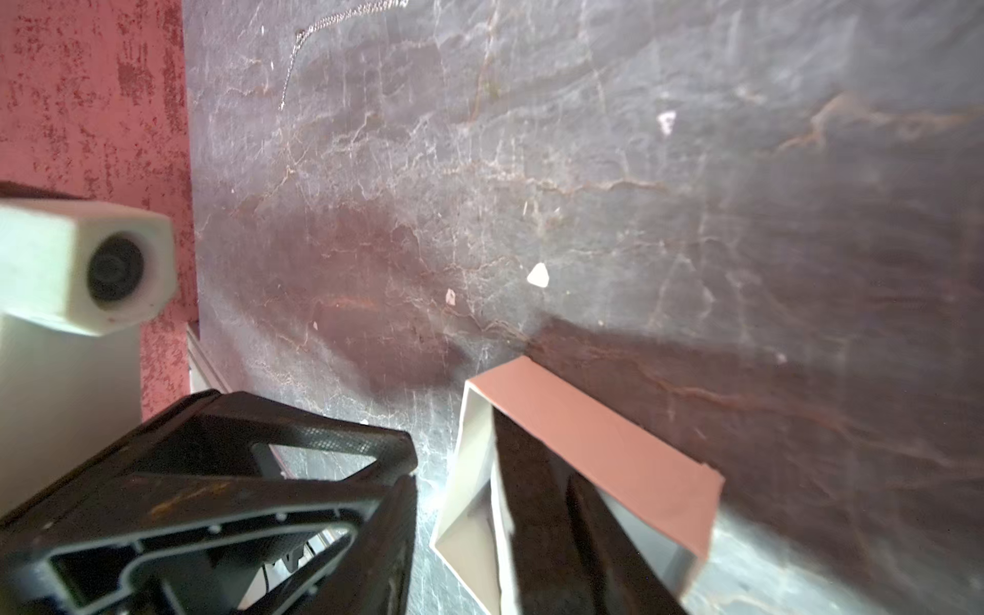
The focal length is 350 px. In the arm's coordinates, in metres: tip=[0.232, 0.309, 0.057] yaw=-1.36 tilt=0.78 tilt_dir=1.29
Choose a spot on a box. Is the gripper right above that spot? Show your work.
Box: at (585, 426)
Spot straight below the gripper: (569, 433)
Offset right in the picture ≈ 0.014 m
Offset up in the picture ≈ 0.013 m
Picture right, in the arm's axes = (cos(yaw), sin(yaw)) = (cos(-1.36), sin(-1.36)) = (0.209, -0.978)
Picture up, in the arm's axes = (-sin(yaw), cos(yaw)) = (0.978, 0.209)
Move = offset right * picture right + offset up * picture up = 0.014 * (0.209, -0.978) + 0.013 * (0.978, 0.209) = (0.016, -0.011) m
New position = tip + move = (0.232, 0.309) + (0.016, -0.011) = (0.248, 0.298) m
Length of the move = sqrt(0.016^2 + (-0.011)^2) = 0.019 m
Lined up (within 0.02 m)? 0.019 < 0.02, so yes
